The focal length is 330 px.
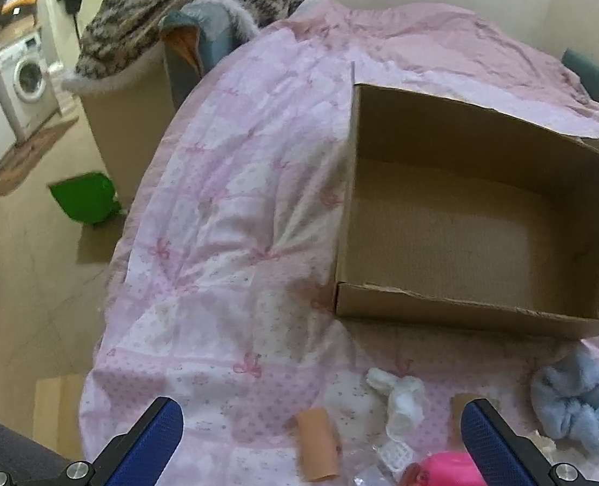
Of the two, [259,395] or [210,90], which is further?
[210,90]

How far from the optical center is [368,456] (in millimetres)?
192

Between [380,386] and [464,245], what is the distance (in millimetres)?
171

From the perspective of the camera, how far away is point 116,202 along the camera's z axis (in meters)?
1.031

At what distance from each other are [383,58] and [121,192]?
0.912m

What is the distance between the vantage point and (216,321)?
0.269 m

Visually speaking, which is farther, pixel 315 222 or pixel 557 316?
pixel 315 222

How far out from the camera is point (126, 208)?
1044 mm

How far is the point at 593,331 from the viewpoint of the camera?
0.674 feet

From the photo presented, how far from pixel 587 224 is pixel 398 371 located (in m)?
0.280

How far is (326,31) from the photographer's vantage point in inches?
37.69

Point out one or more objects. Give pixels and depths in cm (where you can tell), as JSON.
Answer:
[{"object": "bright pink soft toy", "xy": [445, 480], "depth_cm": 15.3}, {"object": "pink patterned bedspread", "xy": [239, 281], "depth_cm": 29.2}, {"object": "tan tube", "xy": [318, 445], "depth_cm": 19.2}, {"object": "fluffy light-blue cloth", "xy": [577, 405], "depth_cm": 17.4}, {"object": "striped fuzzy blanket", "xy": [154, 11]}, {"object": "green bag", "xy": [85, 200], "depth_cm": 97.6}]

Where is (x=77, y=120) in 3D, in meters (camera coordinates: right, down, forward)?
(-1.629, -0.982, 1.951)

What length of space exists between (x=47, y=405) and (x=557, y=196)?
982 mm

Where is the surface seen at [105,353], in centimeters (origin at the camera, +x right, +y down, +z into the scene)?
(-17.1, 8.8, 24.2)

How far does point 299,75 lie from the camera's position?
0.588 meters

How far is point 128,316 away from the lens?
28.0 cm

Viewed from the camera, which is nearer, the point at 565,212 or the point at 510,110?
the point at 565,212
